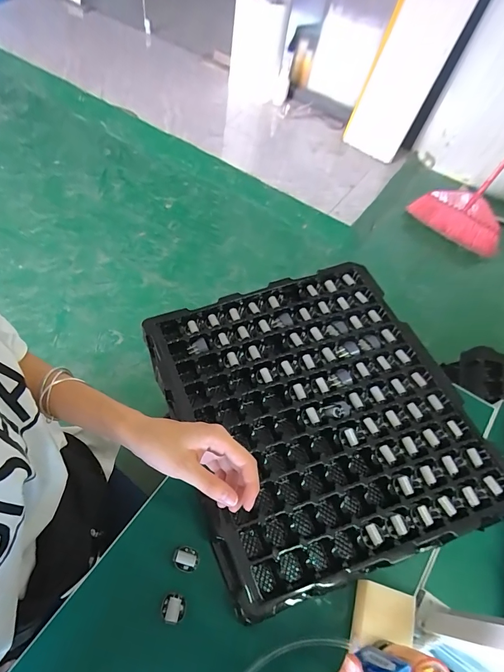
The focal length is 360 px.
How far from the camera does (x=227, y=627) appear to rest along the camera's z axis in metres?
0.330

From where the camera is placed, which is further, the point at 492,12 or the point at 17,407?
the point at 492,12

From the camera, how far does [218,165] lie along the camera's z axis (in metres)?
2.149

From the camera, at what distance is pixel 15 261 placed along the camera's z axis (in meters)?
1.552

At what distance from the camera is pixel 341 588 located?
1.197 ft

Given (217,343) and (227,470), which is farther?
(217,343)

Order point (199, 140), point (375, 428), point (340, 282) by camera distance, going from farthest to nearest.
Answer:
1. point (199, 140)
2. point (340, 282)
3. point (375, 428)

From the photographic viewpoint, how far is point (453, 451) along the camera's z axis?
0.459 m

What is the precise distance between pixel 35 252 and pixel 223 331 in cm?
153.0

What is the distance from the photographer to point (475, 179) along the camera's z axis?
238.5cm

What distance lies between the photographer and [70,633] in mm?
306

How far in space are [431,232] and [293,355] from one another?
1.822m

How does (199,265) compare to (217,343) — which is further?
(199,265)

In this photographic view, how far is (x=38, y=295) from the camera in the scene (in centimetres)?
146.5

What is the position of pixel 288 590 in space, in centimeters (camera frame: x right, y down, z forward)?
(3.6, 25.8, 33.0)

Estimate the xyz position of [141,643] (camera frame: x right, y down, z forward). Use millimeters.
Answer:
(-116, 325, 316)

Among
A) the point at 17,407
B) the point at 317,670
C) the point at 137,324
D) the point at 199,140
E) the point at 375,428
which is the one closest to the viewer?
the point at 17,407

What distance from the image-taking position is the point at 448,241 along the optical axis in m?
2.041

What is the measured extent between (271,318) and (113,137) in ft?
7.219

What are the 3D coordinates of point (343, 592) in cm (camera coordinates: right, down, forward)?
(9.8, 27.9, 36.2)

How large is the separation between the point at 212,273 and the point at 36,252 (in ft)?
2.720

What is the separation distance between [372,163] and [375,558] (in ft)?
7.652

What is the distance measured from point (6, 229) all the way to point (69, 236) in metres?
0.318
